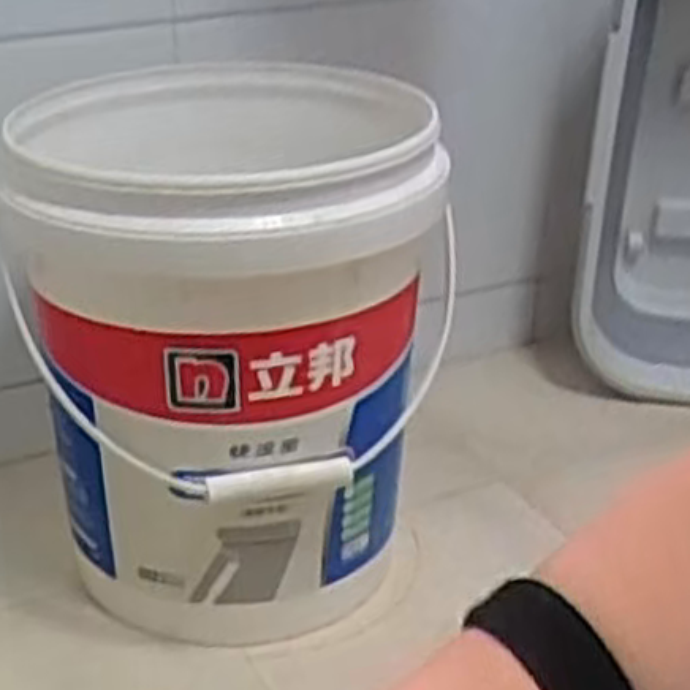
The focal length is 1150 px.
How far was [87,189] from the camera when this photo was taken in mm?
669

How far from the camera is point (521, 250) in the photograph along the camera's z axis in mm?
1270

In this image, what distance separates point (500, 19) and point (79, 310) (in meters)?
0.575

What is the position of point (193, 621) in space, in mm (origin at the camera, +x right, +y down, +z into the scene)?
(-111, 203, 828)

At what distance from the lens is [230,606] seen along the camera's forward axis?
825mm

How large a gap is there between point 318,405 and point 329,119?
27.9cm

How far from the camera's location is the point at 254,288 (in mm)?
690

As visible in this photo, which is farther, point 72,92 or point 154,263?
point 72,92

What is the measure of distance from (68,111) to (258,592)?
1.262 feet

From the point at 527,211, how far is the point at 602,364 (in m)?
0.178

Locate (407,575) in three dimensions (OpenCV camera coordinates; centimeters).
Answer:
(4.9, 18.2, 91.1)

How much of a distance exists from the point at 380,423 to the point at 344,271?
5.16 inches

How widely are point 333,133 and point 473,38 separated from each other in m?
0.234

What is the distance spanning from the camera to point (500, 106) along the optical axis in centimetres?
116.9

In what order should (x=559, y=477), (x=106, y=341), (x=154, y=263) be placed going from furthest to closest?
(x=559, y=477) → (x=106, y=341) → (x=154, y=263)

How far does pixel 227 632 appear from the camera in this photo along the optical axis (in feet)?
2.732

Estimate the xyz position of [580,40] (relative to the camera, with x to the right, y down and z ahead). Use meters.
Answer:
(0.226, -0.296, 1.205)

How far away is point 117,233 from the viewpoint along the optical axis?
0.670 m

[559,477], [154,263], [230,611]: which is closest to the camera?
[154,263]

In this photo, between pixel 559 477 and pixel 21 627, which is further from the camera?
pixel 559 477

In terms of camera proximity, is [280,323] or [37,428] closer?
[280,323]

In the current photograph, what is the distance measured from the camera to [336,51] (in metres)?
1.011

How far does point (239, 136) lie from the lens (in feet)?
3.063
